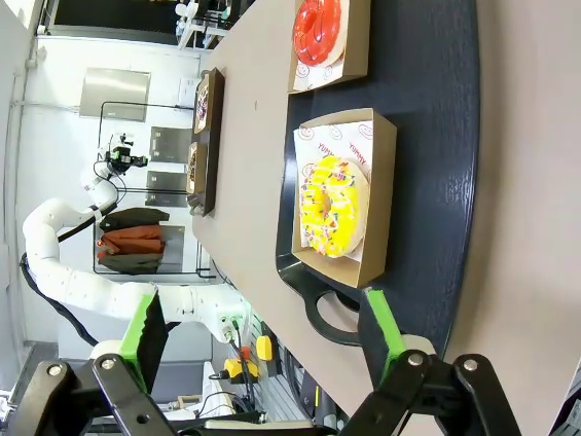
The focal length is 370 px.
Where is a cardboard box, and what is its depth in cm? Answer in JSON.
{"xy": [371, 268], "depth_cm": 29.7}
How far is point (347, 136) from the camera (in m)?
0.319
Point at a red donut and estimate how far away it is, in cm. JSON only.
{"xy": [321, 20], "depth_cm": 35.8}
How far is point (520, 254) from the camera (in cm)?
18.5
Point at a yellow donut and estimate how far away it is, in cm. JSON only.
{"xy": [335, 193], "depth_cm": 32.4}
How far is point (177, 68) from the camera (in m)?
4.285
